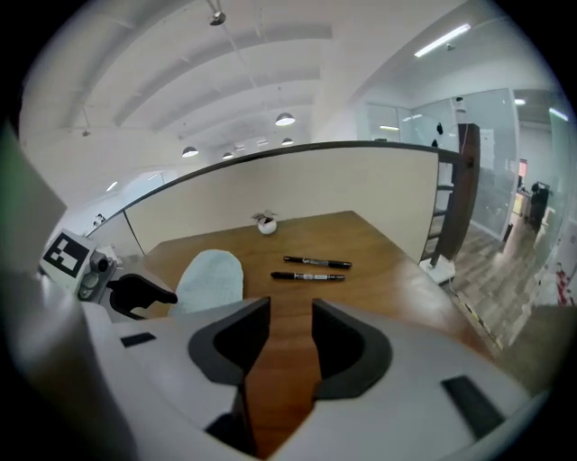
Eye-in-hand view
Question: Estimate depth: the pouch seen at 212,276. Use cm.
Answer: 23.2 centimetres

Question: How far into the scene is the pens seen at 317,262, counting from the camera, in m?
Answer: 0.281 metres

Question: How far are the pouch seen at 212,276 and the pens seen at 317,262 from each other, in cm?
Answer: 21.4 centimetres

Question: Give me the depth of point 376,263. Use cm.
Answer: 25.0 centimetres

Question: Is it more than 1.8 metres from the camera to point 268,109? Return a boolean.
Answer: True

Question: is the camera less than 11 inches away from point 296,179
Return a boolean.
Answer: False

